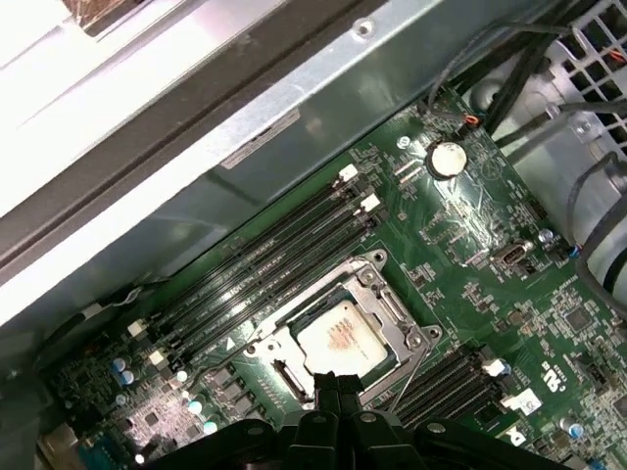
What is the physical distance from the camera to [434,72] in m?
0.20

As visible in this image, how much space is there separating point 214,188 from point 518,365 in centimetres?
20.5

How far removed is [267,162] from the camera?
0.15m

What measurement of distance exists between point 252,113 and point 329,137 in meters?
0.11

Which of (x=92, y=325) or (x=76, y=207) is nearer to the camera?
(x=76, y=207)

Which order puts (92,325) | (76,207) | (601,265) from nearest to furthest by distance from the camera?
(76,207), (92,325), (601,265)

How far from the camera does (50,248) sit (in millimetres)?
83

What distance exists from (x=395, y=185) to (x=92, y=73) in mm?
213

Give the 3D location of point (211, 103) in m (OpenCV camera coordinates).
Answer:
(-0.022, -0.029, 0.082)

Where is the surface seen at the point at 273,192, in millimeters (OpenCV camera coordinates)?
(-22, -26, 213)

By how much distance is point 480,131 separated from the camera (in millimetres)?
229

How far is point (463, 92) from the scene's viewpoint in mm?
244

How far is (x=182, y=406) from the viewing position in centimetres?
23.3

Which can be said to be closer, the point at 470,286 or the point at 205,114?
the point at 205,114

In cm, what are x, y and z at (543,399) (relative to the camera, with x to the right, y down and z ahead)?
(13.7, 9.5, 22.8)

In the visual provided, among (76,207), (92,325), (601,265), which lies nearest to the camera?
(76,207)

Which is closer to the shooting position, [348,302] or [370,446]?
[370,446]

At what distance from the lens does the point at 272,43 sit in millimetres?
82

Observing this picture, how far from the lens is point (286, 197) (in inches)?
9.05

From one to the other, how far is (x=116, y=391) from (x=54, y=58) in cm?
22.2

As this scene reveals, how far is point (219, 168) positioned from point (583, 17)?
0.21 m

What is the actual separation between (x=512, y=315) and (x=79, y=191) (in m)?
0.23

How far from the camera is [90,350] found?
0.764ft
